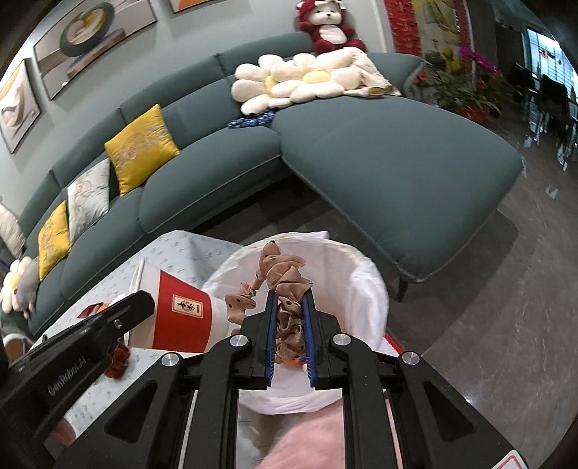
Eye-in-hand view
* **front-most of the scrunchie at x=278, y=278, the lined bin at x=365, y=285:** the scrunchie
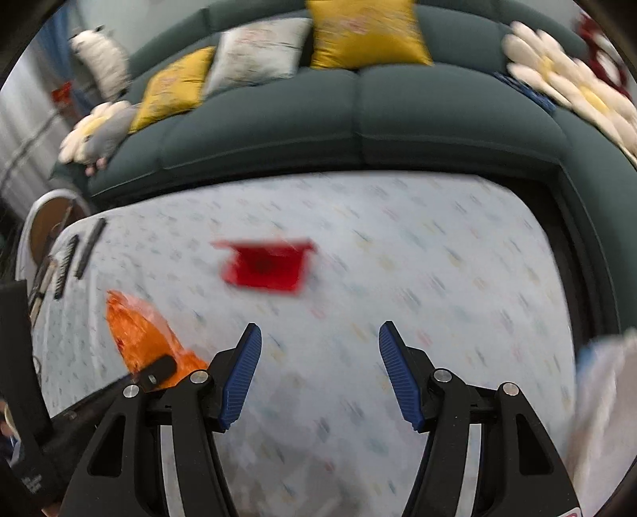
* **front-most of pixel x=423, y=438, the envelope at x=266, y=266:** pixel x=423, y=438
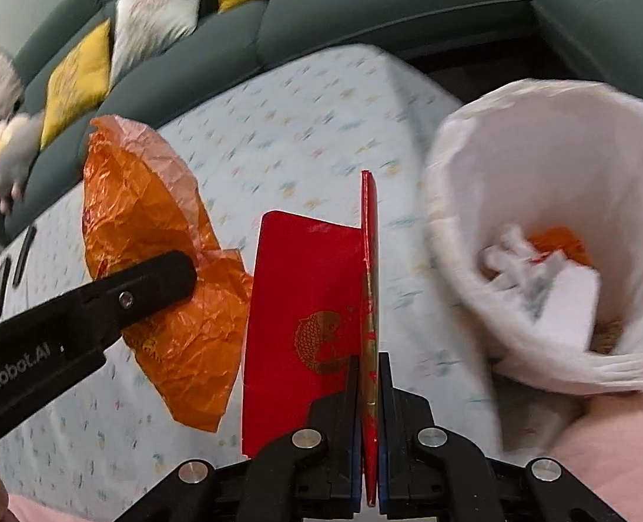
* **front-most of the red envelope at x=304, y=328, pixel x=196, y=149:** the red envelope at x=304, y=328
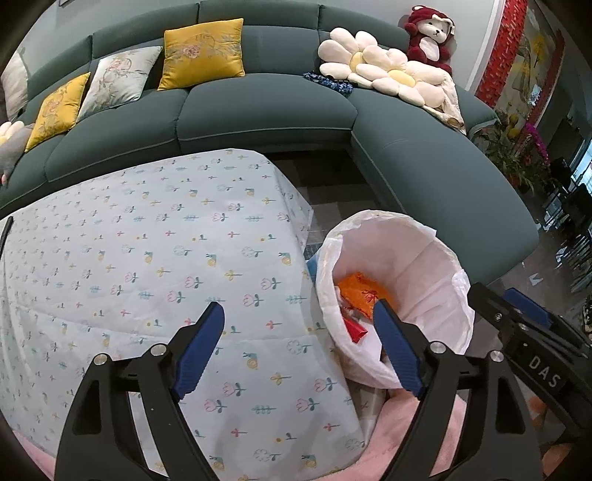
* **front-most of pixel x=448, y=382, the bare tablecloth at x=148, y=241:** pixel x=448, y=382
